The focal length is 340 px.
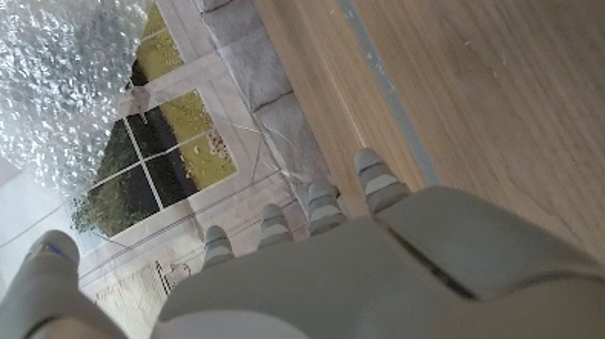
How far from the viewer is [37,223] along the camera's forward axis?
1.450 ft

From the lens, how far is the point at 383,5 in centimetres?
26.3

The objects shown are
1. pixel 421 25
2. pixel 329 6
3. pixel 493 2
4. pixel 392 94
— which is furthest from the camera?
pixel 329 6

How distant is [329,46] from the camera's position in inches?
14.62

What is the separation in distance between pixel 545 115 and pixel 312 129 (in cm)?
37.3

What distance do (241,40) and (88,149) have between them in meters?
0.346

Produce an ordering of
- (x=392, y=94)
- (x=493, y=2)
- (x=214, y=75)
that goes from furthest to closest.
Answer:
(x=214, y=75)
(x=392, y=94)
(x=493, y=2)

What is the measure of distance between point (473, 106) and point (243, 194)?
340mm

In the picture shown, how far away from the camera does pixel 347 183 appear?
0.506 metres

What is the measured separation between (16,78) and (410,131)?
1.092 feet

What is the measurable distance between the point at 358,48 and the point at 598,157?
0.184 m

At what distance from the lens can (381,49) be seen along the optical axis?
0.955 ft

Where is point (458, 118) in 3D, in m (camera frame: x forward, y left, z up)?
(0.248, -0.095, 0.031)

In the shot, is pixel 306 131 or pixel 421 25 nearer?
pixel 421 25

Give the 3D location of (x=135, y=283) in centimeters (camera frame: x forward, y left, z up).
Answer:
(43.5, 22.9, -14.4)

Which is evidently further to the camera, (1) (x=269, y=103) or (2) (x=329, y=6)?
(1) (x=269, y=103)

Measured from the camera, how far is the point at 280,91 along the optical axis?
1.835 ft

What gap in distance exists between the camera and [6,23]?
22.8 cm

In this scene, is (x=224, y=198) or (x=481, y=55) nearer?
(x=481, y=55)

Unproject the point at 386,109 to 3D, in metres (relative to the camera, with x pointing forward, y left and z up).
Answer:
(0.323, -0.069, 0.049)

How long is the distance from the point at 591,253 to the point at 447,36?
0.407 ft

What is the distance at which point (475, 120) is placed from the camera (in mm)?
235

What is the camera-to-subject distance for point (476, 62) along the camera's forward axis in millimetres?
214
